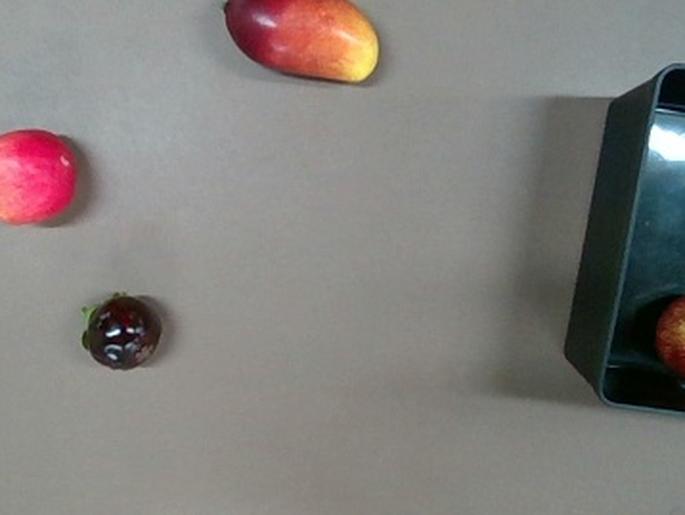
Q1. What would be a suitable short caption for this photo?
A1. Scattered fruit beside a dark container

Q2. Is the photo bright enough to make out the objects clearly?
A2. Yes, the lighting is good enough to see the objects clearly, though the image is slightly soft.

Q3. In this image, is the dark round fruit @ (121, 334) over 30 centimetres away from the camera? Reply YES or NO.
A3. YES

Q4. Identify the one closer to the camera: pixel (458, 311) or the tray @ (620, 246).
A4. tray @ (620, 246)

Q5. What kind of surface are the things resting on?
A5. They are on a plain, flat, greyish-brown surface.

